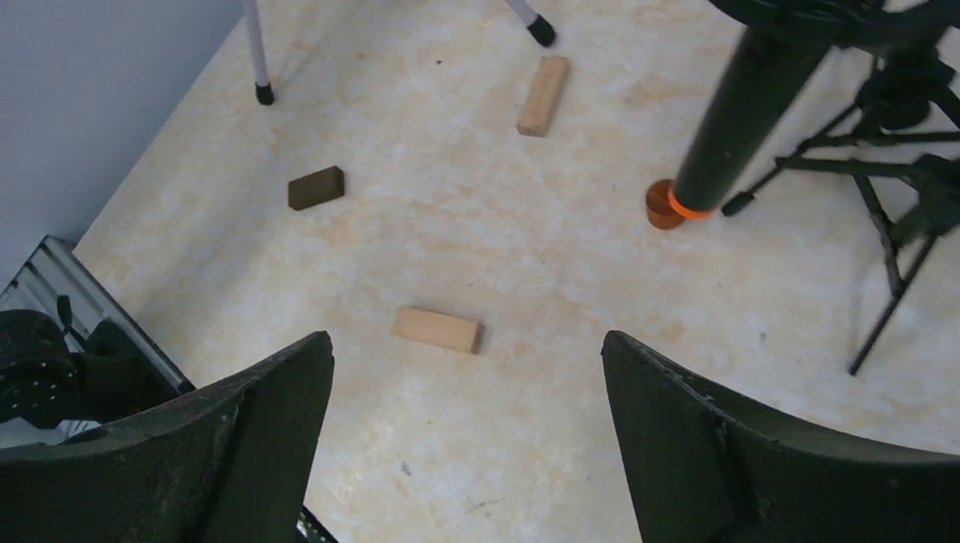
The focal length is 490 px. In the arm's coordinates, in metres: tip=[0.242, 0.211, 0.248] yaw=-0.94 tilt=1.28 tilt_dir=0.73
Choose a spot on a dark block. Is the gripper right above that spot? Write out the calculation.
Dark block: at (315, 189)
Going straight down, the gripper lands at: (580, 420)
Offset right in the picture ~ -0.245 m
Offset up in the picture ~ 0.234 m
Picture right, in the arm's axes = (cos(yaw), sin(yaw)) = (cos(-0.94), sin(-0.94)) = (0.590, -0.808)
Picture up, in the arm's axes = (-sin(yaw), cos(yaw)) = (0.808, 0.590)
Move = offset right * picture right + offset up * picture up = -0.245 * (0.590, -0.808) + 0.234 * (0.808, 0.590) = (0.045, 0.336) m
Goal = tip + move = (0.242, 0.211) + (0.045, 0.336) = (0.287, 0.547) m
Length of the move = sqrt(0.045**2 + 0.336**2) = 0.339 m
Lined up (within 0.02 m)? 0.339 >= 0.02, so no
